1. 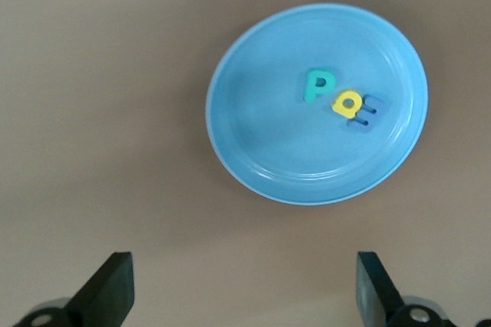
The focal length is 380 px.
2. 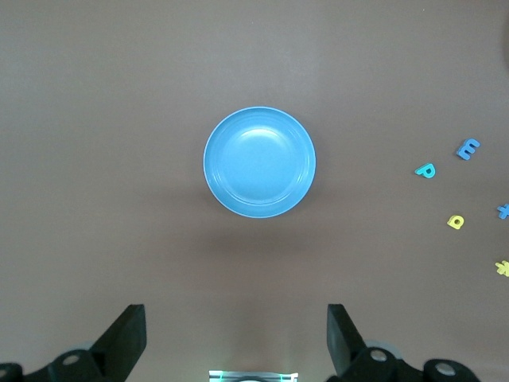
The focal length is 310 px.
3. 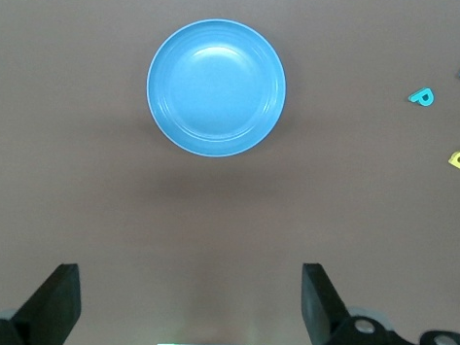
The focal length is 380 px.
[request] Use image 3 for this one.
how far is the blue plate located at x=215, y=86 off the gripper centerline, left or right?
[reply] Right: 0.3 inches
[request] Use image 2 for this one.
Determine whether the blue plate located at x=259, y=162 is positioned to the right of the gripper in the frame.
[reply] Yes
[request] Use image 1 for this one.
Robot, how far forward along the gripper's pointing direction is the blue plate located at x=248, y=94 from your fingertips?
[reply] About 7.4 inches
